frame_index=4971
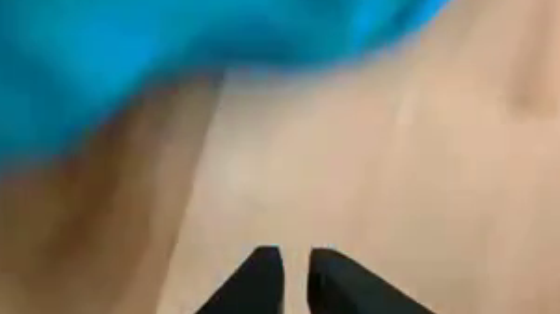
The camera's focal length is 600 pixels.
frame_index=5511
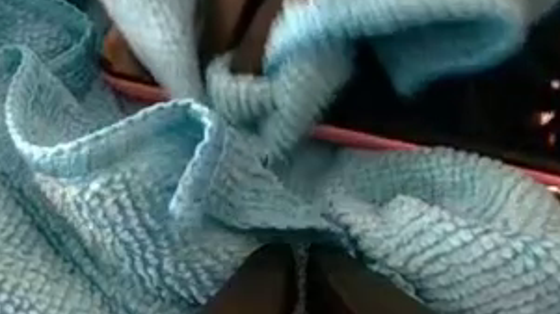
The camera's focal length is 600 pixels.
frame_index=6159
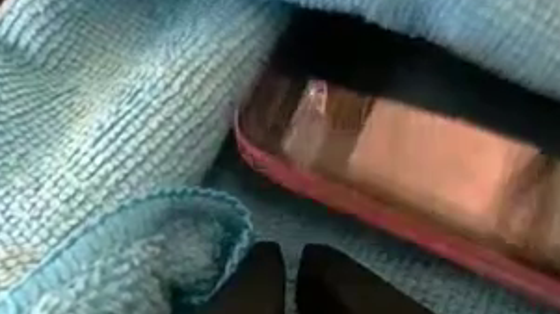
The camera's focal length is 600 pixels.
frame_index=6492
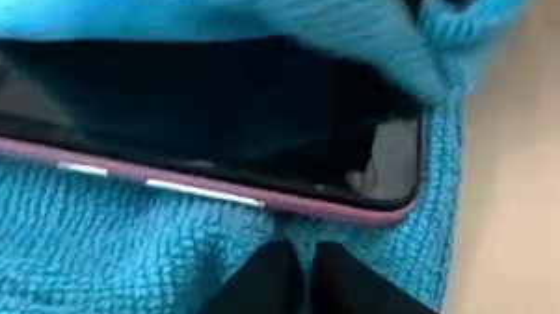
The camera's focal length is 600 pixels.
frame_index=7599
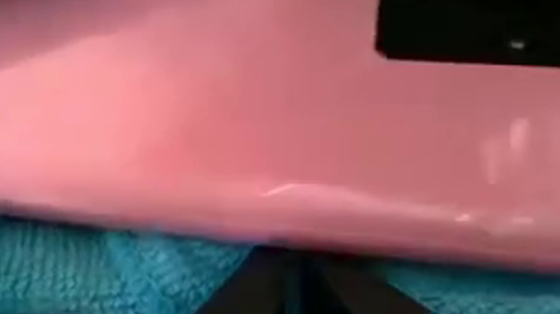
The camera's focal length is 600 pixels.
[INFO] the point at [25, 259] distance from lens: 10.5 centimeters
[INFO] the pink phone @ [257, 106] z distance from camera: 10.3 centimeters
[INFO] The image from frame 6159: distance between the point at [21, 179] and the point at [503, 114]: 8.9 centimeters
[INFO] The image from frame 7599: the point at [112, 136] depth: 10.2 centimeters
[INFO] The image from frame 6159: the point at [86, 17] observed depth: 11.2 centimeters
